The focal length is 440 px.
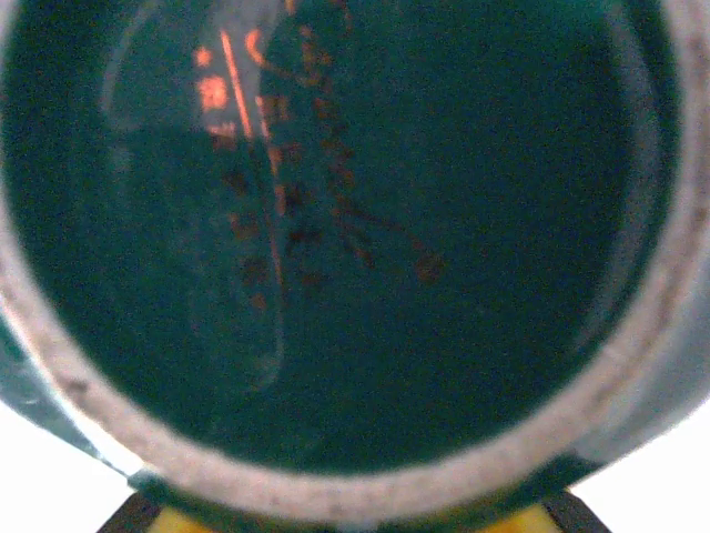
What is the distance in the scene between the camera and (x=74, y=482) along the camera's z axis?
168mm

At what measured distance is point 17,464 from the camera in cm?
16.9

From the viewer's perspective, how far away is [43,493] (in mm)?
170

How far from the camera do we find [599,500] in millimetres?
153

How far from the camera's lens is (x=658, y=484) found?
151 mm

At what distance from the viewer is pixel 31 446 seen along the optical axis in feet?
0.548

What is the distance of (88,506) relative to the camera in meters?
0.169

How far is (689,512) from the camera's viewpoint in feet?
0.496

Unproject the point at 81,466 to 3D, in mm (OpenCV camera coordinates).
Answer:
(-105, 76, 167)

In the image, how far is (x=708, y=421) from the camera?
146 millimetres
